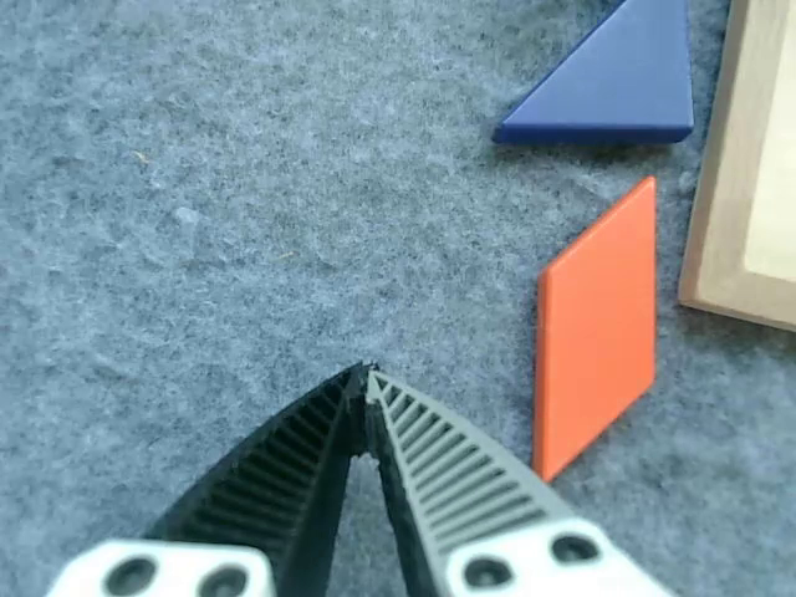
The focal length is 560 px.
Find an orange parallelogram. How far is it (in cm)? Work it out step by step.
Position in the image: (595, 345)
Opposite edges: (538, 327), (654, 331)
Span in the image = sqrt((654 - 538)**2 + (331 - 327)**2) = 116 px
Real span ~ 2.6 cm
Depth = focal length * real span / span in the image = 560 * 2.6 / 116 = 12.6 cm
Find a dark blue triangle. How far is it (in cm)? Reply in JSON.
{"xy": [620, 90], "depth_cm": 13.1}
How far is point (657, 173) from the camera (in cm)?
13.9
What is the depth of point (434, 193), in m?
0.138
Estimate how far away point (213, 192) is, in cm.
13.8
